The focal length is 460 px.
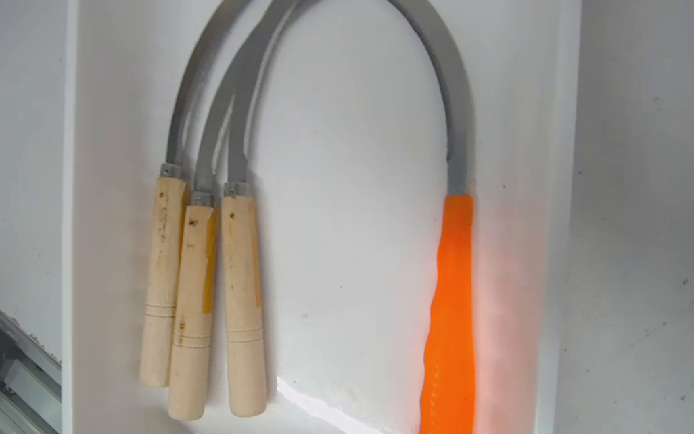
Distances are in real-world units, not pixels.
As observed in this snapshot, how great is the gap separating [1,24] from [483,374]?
395 mm

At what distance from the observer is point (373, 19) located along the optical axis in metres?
0.284

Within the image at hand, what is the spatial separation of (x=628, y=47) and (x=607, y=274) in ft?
0.359

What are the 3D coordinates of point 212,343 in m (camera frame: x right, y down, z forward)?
(-0.084, 0.075, 0.270)

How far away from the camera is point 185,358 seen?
255mm

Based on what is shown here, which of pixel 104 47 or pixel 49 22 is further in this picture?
pixel 49 22

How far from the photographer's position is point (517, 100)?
0.276m

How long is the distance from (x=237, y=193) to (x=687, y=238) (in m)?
0.235

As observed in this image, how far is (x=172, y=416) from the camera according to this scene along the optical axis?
25.5 centimetres

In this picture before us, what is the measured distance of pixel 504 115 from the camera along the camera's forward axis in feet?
0.909

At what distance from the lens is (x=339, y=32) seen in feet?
0.935

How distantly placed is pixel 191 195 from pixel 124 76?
0.264 feet

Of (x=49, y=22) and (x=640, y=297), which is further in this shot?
(x=49, y=22)

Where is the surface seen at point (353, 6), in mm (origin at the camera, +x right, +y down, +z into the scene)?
(0, -114, 285)

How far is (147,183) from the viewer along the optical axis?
0.281 meters

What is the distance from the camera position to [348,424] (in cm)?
27.0

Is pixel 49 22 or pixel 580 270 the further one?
pixel 49 22

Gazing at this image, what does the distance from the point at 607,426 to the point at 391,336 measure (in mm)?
116

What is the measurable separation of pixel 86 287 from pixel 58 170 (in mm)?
110

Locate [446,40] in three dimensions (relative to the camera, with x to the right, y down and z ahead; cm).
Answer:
(5.0, -8.9, 27.5)

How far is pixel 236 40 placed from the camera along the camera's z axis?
28.7 centimetres
